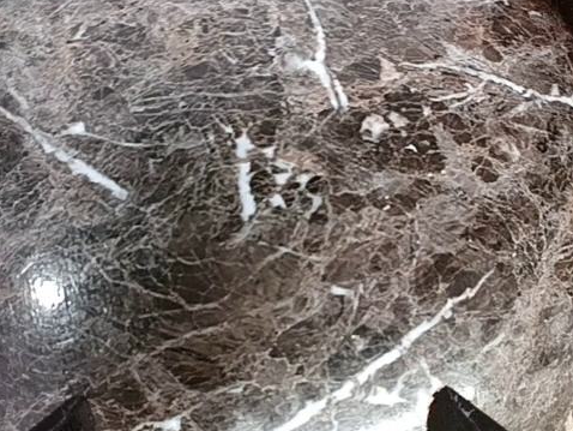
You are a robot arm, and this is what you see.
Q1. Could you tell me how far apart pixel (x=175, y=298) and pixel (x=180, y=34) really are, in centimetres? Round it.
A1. 13

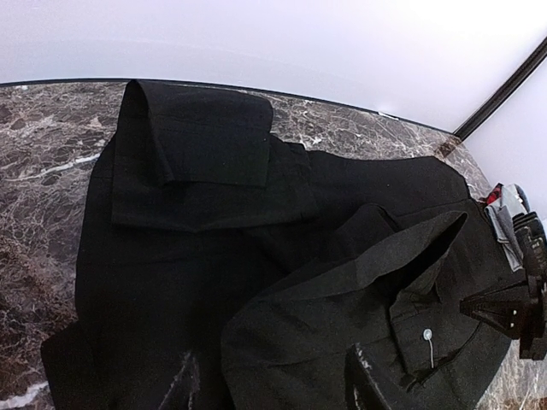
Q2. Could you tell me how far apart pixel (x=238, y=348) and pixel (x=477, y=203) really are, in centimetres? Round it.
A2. 51

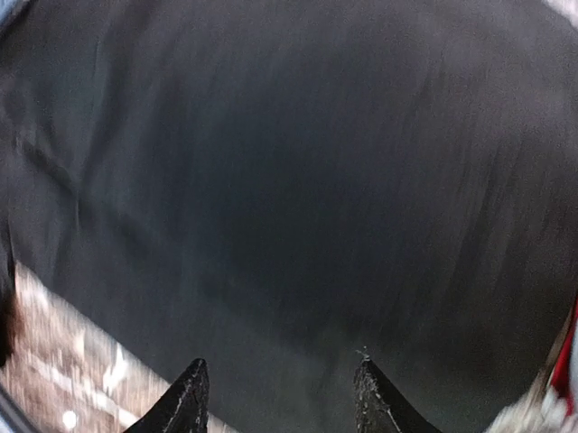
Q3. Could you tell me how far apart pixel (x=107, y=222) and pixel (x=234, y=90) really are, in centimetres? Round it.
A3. 12

